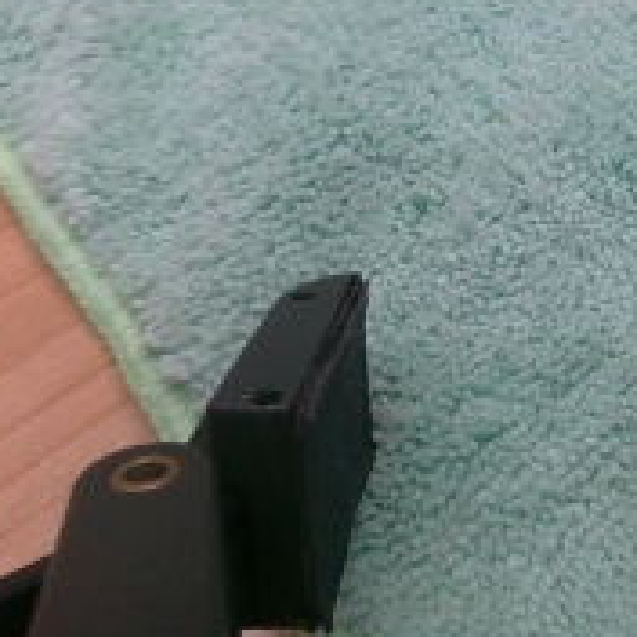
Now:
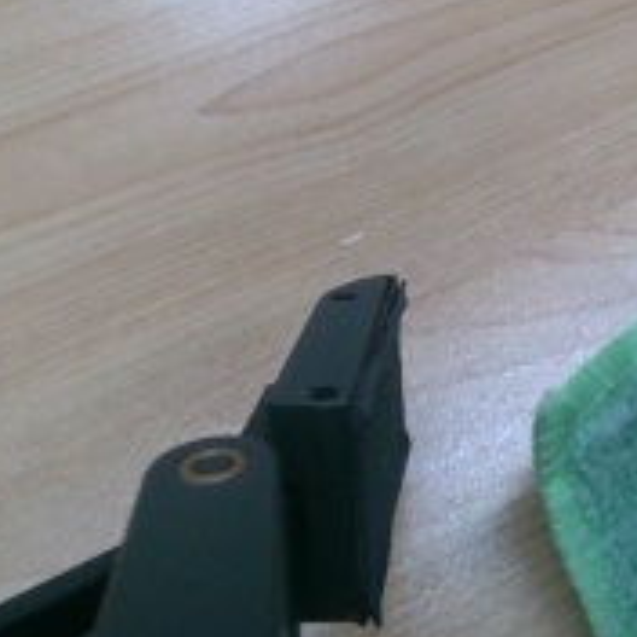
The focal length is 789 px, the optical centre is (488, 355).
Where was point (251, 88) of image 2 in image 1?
out of view
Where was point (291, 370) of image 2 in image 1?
on the gripper
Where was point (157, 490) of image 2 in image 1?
on the gripper
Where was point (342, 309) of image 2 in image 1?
on the gripper
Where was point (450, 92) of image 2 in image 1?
out of view
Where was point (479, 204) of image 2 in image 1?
out of view
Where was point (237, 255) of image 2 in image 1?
out of view
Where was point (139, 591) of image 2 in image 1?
on the gripper
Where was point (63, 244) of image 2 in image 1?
out of view
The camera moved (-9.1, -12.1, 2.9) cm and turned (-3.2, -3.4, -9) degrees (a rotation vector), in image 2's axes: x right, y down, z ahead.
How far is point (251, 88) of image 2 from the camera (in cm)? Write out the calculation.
Match in image 1: out of view, so can't triangulate
Depth ≈ 14.6 cm
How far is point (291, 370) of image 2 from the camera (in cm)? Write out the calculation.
Match in image 1: it moves with the camera, so can't triangulate
Depth ≈ 8.3 cm
